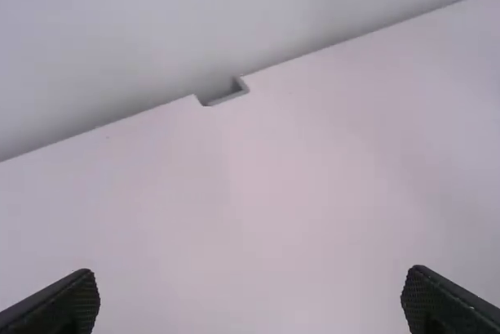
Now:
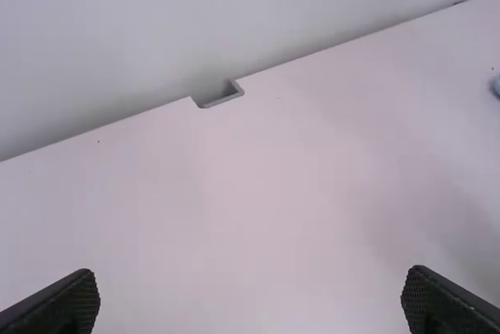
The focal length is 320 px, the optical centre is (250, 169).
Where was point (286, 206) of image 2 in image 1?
[287, 207]
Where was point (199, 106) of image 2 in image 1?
[203, 104]
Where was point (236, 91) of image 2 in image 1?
[241, 88]
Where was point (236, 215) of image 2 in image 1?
[235, 216]
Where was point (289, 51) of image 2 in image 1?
[298, 46]
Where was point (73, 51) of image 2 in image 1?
[75, 50]
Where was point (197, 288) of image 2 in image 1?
[192, 290]
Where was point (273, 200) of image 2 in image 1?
[274, 201]
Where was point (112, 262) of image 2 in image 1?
[109, 260]
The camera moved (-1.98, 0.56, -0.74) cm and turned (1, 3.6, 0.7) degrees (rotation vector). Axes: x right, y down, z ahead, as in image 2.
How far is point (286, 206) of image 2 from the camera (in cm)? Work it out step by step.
In image 1: (287, 207)
Lens distortion: small
Corrected for the turn = (287, 207) rotated by (-1, -3.6, -0.7) degrees = (267, 212)
Shift in x = 267 − 286 = -19 px
Pixels from centre = 267 − 250 = 17 px
Depth = (focal length × move right − pixels from centre × move ahead) ÷ shift = (320 × (-1.98) − 17 × (-0.74)) ÷ (-19) = (-633.6 − (-12.58)) ÷ (-19) = -621.02 ÷ (-19) = 32.7 cm
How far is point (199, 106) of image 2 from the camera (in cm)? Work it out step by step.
In image 1: (203, 104)
Lens distortion: small
Corrected for the turn = (203, 104) rotated by (-1, -3.6, -0.7) degrees = (182, 110)
Shift in x = 182 − 199 = -17 px
Pixels from centre = 182 − 250 = -68 px
Depth = (focal length × move right − pixels from centre × move ahead) ÷ shift = (320 × (-1.98) − (-68) × (-0.74)) ÷ (-17) = (-633.6 − 50.32) ÷ (-17) = -683.92 ÷ (-17) = 40.2 cm
